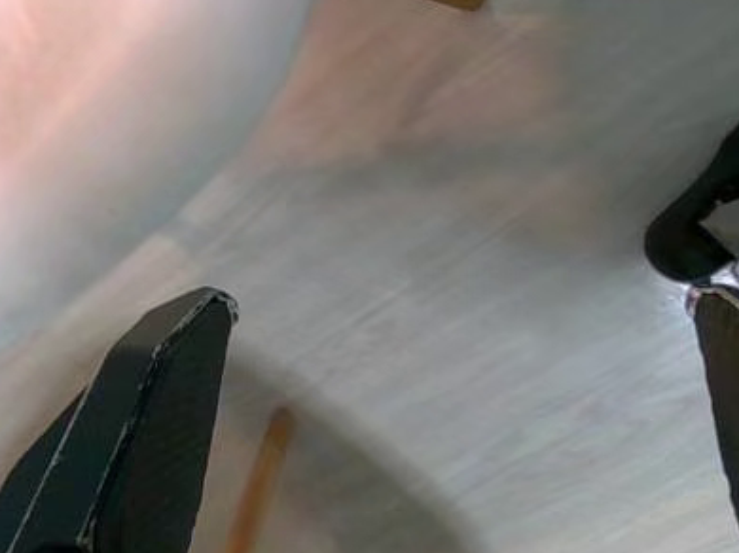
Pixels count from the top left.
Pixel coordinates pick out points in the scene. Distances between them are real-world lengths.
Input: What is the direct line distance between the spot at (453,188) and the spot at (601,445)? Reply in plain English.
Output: The distance is about 26.6 centimetres.
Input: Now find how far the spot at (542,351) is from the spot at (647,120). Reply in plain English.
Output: Straight line: 21.7 centimetres.
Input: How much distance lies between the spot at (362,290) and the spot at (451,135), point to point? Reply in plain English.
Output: Close to 16.4 centimetres.
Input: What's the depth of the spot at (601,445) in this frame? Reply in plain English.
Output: I'd say 68.8 centimetres.
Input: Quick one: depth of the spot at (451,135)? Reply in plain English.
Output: It's roughly 64.9 centimetres from the lens.
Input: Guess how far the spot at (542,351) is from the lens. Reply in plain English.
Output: 67.7 centimetres from the camera.
